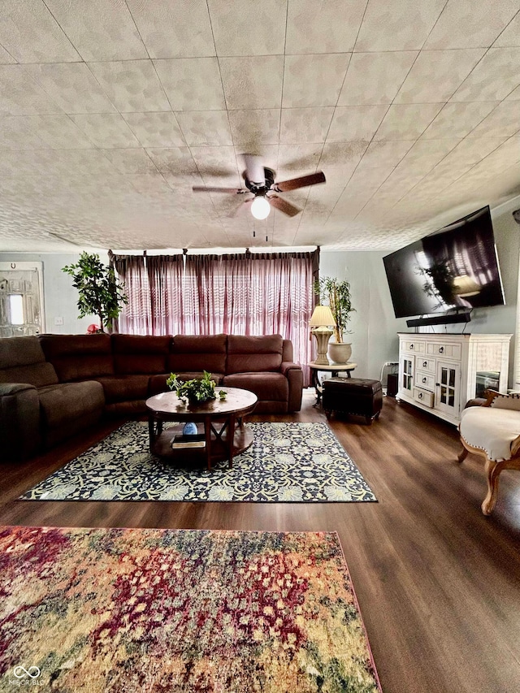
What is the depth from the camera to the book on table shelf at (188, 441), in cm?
232.2
